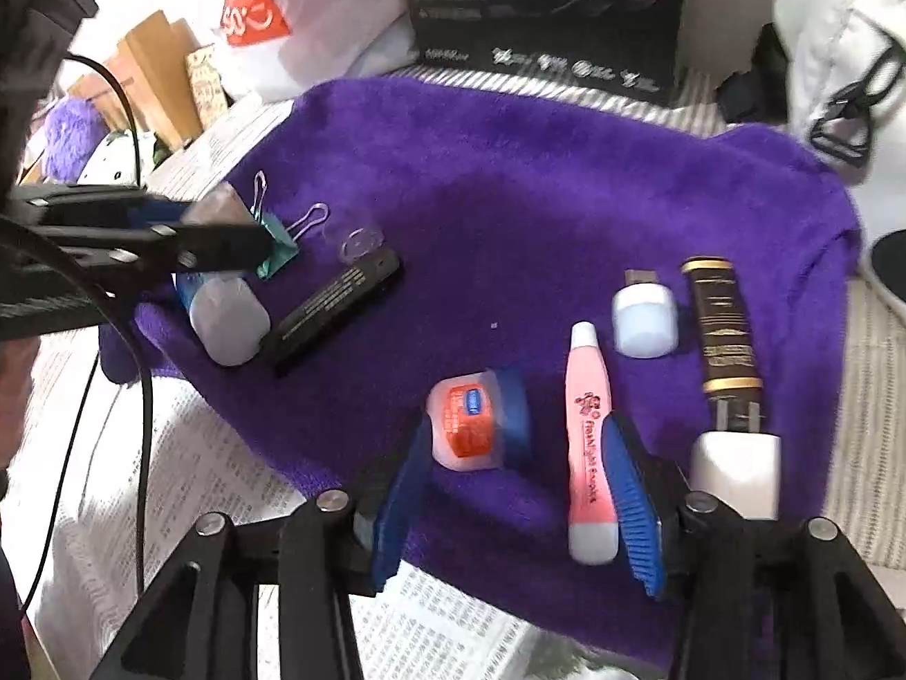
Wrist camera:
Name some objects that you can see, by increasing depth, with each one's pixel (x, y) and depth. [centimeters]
white power adapter: [741, 470], 11.3 cm
pink tube: [593, 536], 12.1 cm
small vaseline jar: [480, 421], 13.6 cm
black gold tube: [732, 385], 14.3 cm

